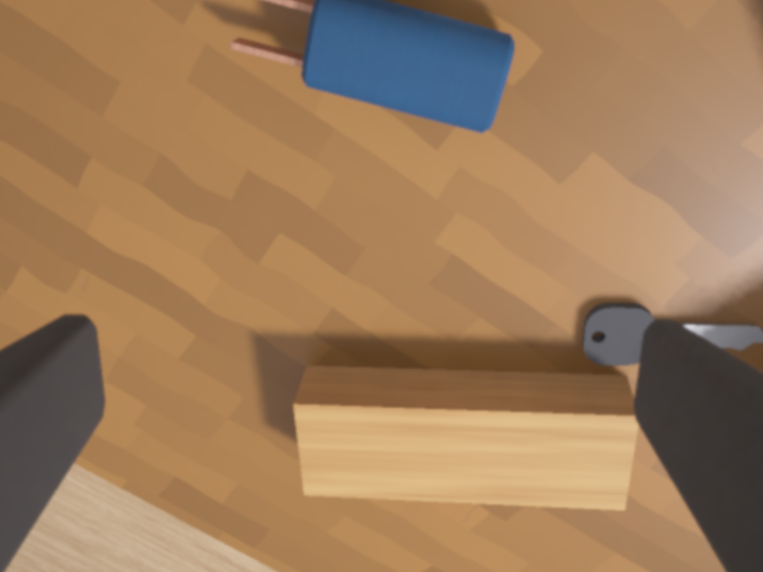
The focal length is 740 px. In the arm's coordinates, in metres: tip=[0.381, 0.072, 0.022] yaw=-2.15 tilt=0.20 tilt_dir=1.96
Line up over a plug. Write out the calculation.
Plug: pixel (395, 56)
Spot straight below the gripper: (417, 151)
Offset right in the image ≈ -0.005 m
Offset up in the image ≈ 0.028 m
Image right, in the arm's axes = (cos(yaw), sin(yaw)) = (cos(-2.15), sin(-2.15)) = (-0.547, -0.837)
Image up, in the arm's axes = (-sin(yaw), cos(yaw)) = (0.837, -0.547)
Move = offset right × image right + offset up × image up = -0.005 × (-0.547, -0.837) + 0.028 × (0.837, -0.547) = (0.026, -0.011) m
New position = tip + move = (0.381, 0.072) + (0.026, -0.011) = (0.407, 0.061) m
Distance to move = √(0.026² + (-0.011)²) = 0.028 m
Lined up before the move (within 0.02 m)? 0.028 ≥ 0.02, so no
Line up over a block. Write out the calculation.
Block: pixel (467, 435)
Spot straight below the gripper: (417, 151)
Offset right in the image ≈ 0.018 m
Offset up in the image ≈ -0.078 m
Image right, in the arm's axes = (cos(yaw), sin(yaw)) = (cos(-2.15), sin(-2.15)) = (-0.547, -0.837)
Image up, in the arm's axes = (-sin(yaw), cos(yaw)) = (0.837, -0.547)
Move = offset right × image right + offset up × image up = 0.018 × (-0.547, -0.837) + (-0.078) × (0.837, -0.547) = (-0.075, 0.028) m
New position = tip + move = (0.381, 0.072) + (-0.075, 0.028) = (0.306, 0.100) m
Distance to move = √((-0.075)² + 0.028²) = 0.080 m
Lined up before the move (within 0.02 m)? 0.080 ≥ 0.02, so no
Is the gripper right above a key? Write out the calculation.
Key: pixel (631, 324)
Spot straight below the gripper: (417, 151)
Offset right in the image ≈ 0.063 m
Offset up in the image ≈ -0.046 m
Image right, in the arm's axes = (cos(yaw), sin(yaw)) = (cos(-2.15), sin(-2.15)) = (-0.547, -0.837)
Image up, in the arm's axes = (-sin(yaw), cos(yaw)) = (0.837, -0.547)
Move = offset right × image right + offset up × image up = 0.063 × (-0.547, -0.837) + (-0.046) × (0.837, -0.547) = (-0.073, -0.028) m
New position = tip + move = (0.381, 0.072) + (-0.073, -0.028) = (0.308, 0.044) m
Distance to move = √((-0.073)² + (-0.028)²) = 0.078 m
Lined up (within 0.02 m)? 0.078 ≥ 0.02, so no
